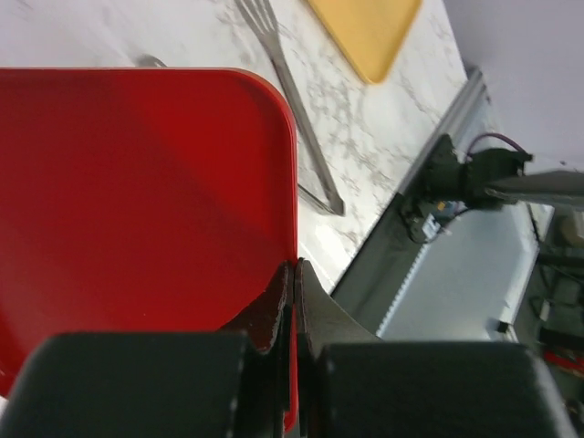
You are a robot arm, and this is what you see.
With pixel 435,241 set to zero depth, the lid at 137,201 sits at -48.9 cm.
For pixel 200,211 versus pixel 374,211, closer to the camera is pixel 200,211.
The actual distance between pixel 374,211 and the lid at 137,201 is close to 41.2 cm.
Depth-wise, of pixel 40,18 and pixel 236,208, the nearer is pixel 236,208.
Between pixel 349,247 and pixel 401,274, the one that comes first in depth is pixel 349,247.
